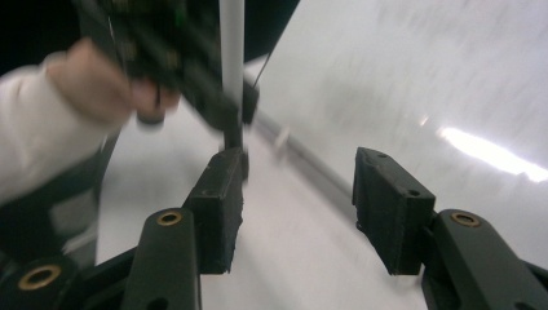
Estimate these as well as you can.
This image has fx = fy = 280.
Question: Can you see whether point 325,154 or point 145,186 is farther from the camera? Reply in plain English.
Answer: Of point 325,154 and point 145,186, the one farther from the camera is point 145,186.

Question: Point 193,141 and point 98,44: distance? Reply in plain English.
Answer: From point 193,141 to point 98,44 it is 9.5 in.

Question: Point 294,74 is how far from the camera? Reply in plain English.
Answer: Looking through the camera, point 294,74 is about 12.8 in away.

